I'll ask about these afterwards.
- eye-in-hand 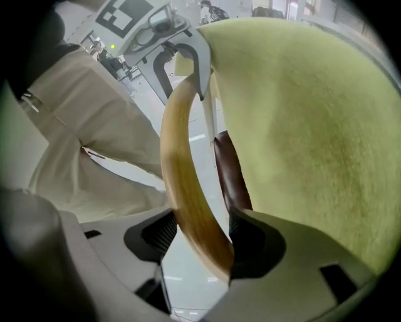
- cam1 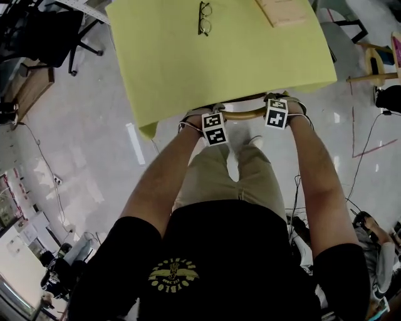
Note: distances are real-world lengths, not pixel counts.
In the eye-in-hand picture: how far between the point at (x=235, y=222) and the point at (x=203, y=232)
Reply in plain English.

Looks like 0.03 m.

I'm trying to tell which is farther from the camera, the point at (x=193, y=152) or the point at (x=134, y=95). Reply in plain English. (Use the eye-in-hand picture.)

The point at (x=134, y=95) is further.

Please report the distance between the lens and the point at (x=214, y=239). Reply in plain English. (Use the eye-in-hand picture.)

The camera is 0.07 m from the point at (x=214, y=239).

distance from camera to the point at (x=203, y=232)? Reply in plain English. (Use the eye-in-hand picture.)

0.07 m from the camera.

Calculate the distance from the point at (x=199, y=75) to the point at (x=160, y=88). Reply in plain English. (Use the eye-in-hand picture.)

Around 0.06 m.

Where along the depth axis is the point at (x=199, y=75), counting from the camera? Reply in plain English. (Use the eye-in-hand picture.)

Around 0.11 m.

